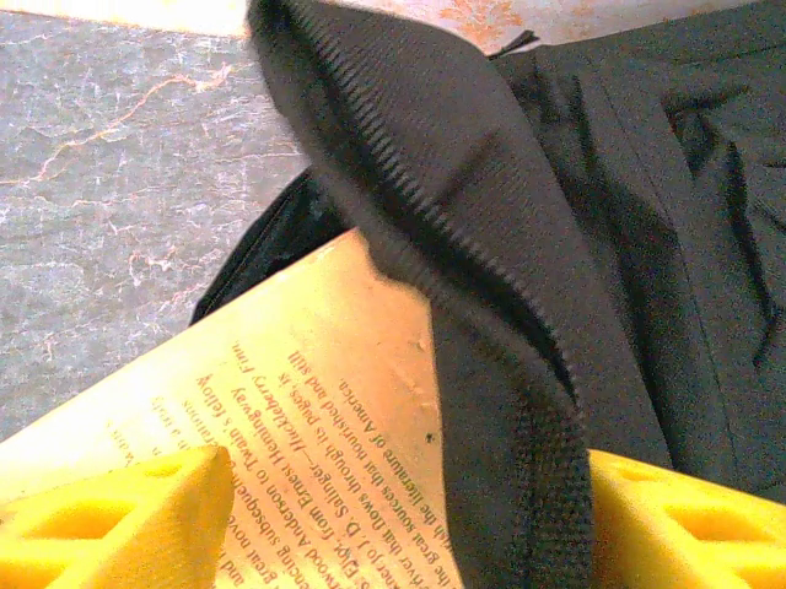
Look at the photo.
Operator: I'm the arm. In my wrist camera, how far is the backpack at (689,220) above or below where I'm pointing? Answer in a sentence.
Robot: I'd say 11 millimetres up.
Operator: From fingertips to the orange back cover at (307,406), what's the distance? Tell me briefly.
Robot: About 25 millimetres from the orange back cover at (307,406).
